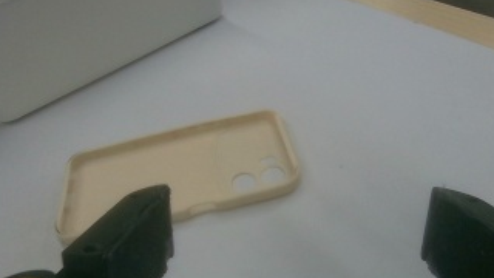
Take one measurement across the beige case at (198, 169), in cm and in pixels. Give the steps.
Actual size ≈ 17.3 cm
Edge pixels: (63, 201), (293, 148)
Size in pixels = √((293 - 63)² + (201 - 148)²) = 236 px
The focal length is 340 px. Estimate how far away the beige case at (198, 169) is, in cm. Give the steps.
Distance from the camera = focal length × actual size / size in pixels = 340 × 17.3 / 236 = 24.9 cm
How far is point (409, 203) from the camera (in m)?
0.21
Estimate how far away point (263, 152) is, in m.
0.25
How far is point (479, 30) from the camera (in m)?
0.35
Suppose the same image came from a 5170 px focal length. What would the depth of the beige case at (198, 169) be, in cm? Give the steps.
Distance from the camera = focal length × actual size / size in pixels = 5170 × 17.3 / 236 = 379.0 cm
